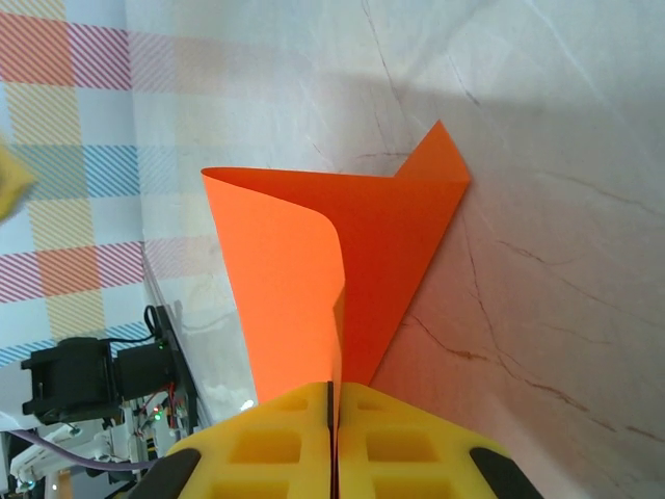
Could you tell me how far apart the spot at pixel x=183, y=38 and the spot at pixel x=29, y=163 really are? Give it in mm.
474

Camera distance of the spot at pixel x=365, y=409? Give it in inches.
3.1

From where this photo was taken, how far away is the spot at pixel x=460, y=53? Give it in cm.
9.3

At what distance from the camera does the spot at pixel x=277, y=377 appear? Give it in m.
0.144

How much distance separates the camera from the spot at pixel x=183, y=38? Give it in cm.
30.7

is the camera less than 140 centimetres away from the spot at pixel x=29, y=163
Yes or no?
yes

